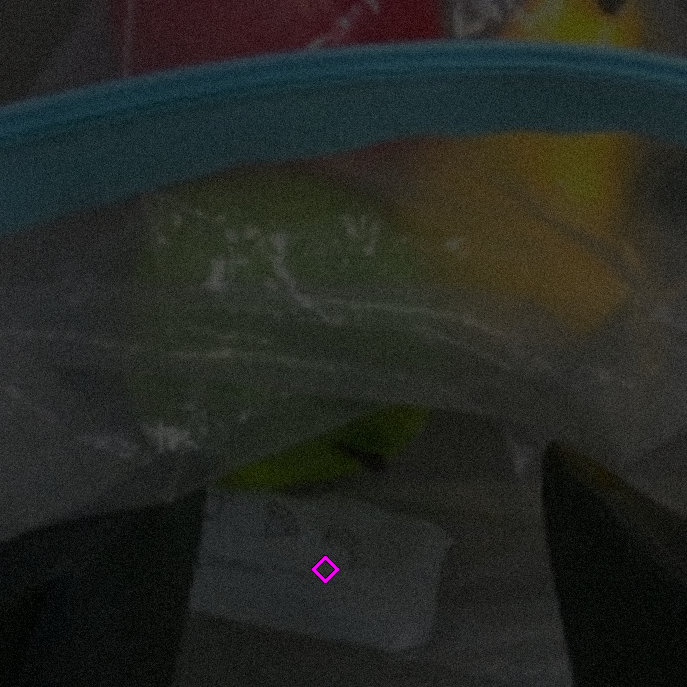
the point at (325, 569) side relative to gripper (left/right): Left
